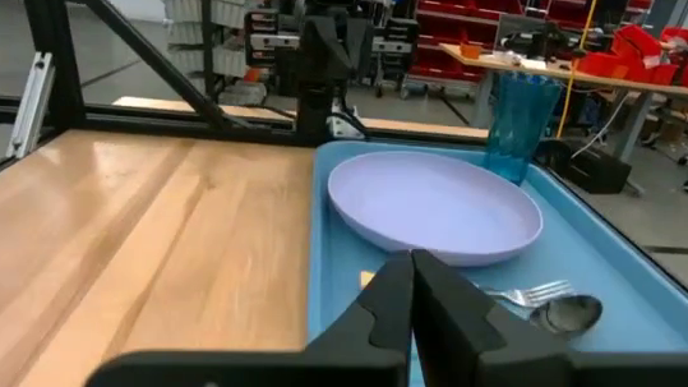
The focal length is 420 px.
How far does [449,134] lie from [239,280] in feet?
1.609

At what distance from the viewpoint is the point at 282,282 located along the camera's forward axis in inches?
14.18

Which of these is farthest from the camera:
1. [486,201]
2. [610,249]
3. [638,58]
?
[638,58]

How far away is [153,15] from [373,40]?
4706mm

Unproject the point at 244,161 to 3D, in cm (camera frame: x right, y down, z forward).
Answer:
(-13.3, -4.3, 56.9)

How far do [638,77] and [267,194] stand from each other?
8.261 ft

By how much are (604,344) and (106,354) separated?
37.2cm

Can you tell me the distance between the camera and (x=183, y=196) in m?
0.470

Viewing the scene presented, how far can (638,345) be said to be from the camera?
329 mm

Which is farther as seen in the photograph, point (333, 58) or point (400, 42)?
point (400, 42)

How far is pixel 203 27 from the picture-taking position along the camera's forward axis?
2.189 m

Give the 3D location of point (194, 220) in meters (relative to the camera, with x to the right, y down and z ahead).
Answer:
(-0.151, 0.027, 0.431)

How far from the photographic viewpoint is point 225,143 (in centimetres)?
61.5

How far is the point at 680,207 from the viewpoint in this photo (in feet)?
8.183

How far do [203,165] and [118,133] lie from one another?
15.9 cm

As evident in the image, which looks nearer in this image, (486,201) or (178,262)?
(178,262)

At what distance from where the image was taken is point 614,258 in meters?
0.432

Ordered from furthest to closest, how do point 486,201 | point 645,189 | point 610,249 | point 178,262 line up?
point 645,189 → point 486,201 → point 610,249 → point 178,262

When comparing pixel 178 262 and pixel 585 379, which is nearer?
pixel 585 379

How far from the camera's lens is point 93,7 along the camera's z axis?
1.733ft

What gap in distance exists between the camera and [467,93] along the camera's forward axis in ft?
12.510

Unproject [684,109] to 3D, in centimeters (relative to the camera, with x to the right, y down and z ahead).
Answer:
(277.9, -68.8, 322.6)

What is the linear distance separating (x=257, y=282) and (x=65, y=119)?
16.63 inches
